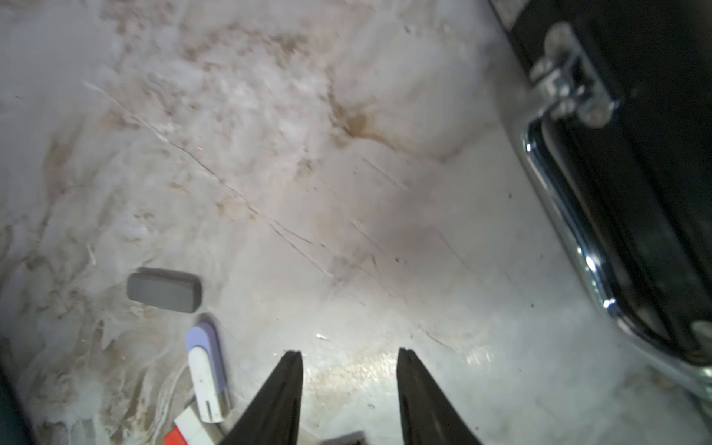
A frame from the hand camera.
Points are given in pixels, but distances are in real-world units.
The segment joining the spot at pixel column 362, row 221 and the spot at pixel column 449, row 30 has a length of 0.102m.
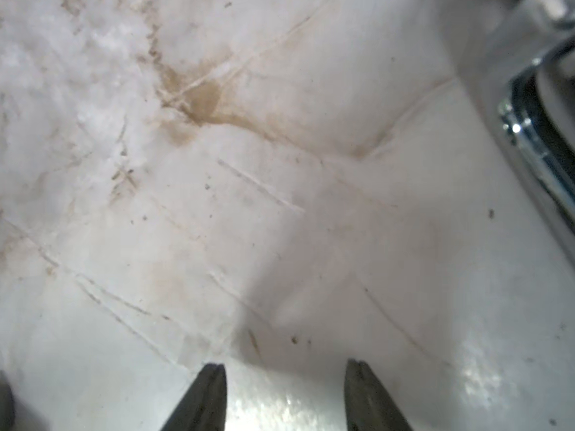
The segment joining the spot at pixel column 85, row 154 and the spot at pixel column 425, row 300 has a length of 0.117m.
